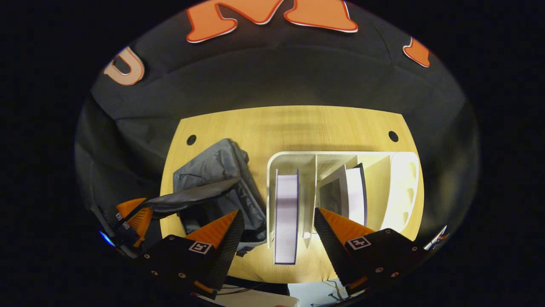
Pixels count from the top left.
- which is deeper the surface at <232, 245> or the surface at <232, 135>
= surface at <232, 135>
- Depth to the surface at <302, 113>, please. I need it in mm. Number only.
= 508
- Which is nearer to the camera, would you say: the surface at <182, 214> or the surface at <167, 146>?
= surface at <182, 214>
- Which one is farther, camera-wise: the surface at <284, 129> or the surface at <246, 200>?
= surface at <284, 129>
